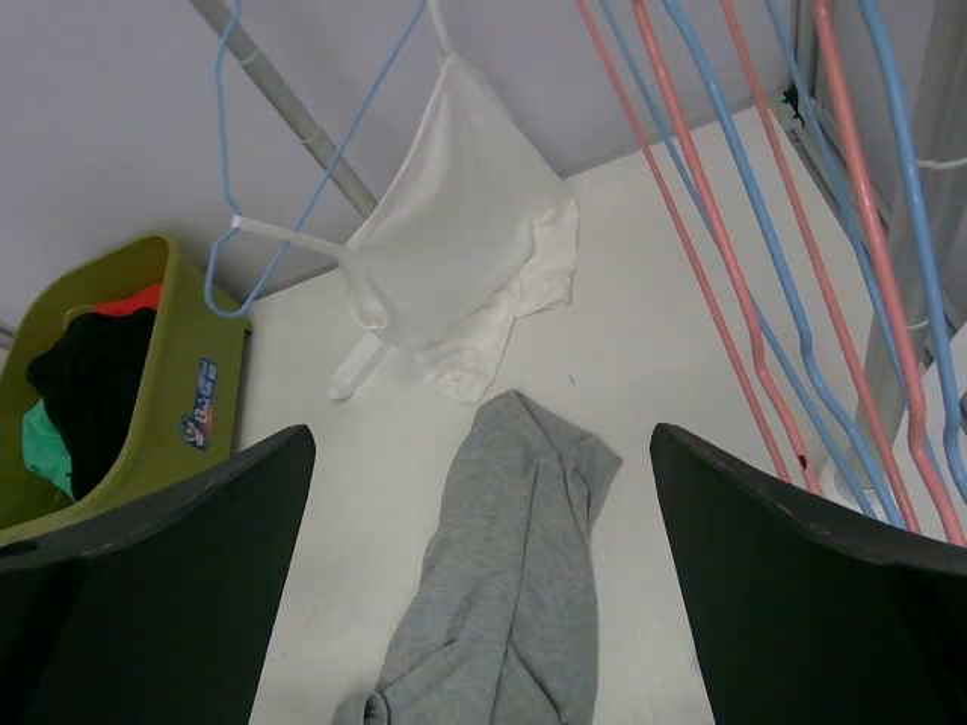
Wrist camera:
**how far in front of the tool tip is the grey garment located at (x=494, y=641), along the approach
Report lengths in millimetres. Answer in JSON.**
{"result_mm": 56}

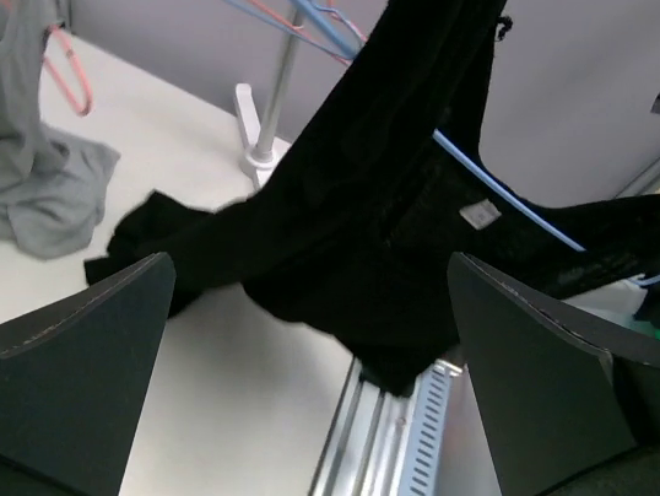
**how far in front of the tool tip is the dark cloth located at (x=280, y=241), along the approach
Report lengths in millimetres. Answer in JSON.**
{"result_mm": 108}

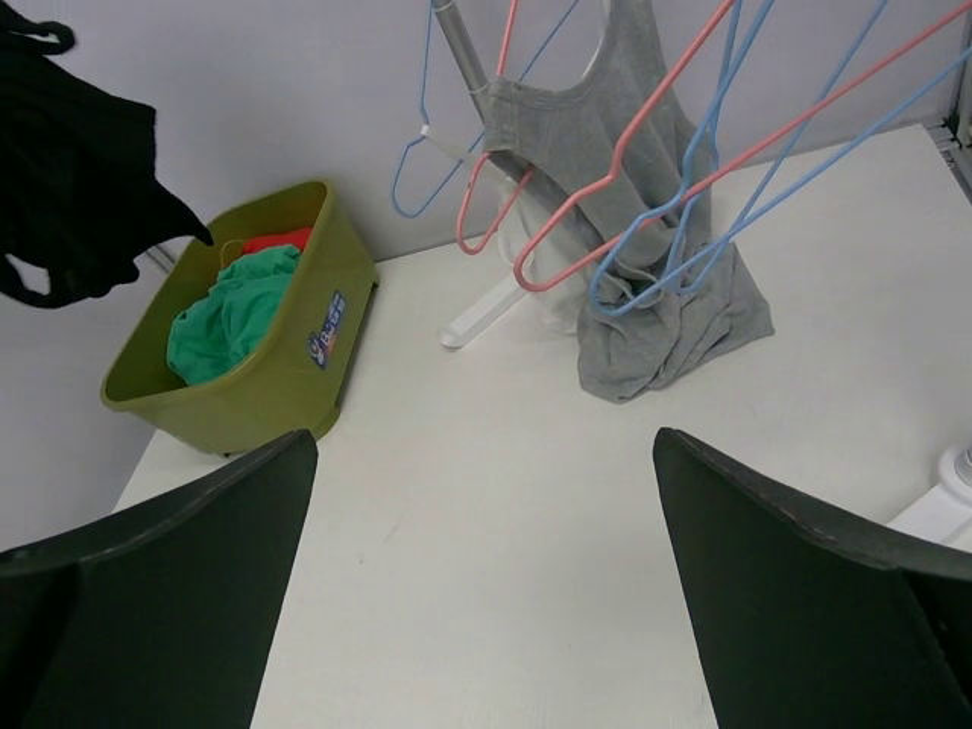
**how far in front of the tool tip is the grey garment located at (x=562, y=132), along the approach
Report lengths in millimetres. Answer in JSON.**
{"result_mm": 352}

